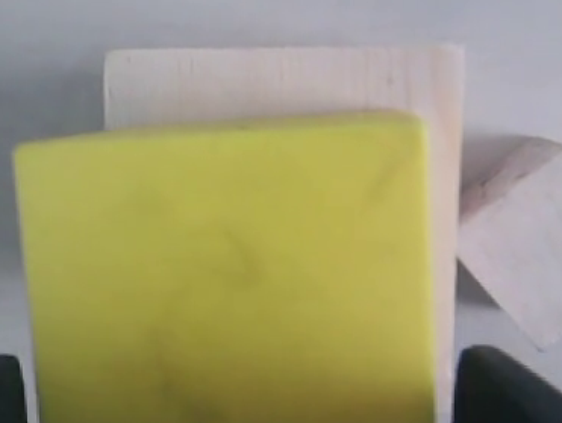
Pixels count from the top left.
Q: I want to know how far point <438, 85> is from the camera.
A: 15.7 centimeters.
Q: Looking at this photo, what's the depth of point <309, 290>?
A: 10.5 centimeters.
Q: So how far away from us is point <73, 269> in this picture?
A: 10.9 centimeters.
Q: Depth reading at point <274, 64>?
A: 16.0 centimeters.
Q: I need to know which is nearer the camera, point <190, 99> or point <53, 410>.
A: Point <53, 410>.
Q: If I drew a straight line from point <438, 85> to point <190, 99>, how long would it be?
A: 5.3 centimeters.
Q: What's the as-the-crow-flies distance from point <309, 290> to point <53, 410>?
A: 4.4 centimeters.
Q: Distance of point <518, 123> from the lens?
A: 23.3 centimeters.
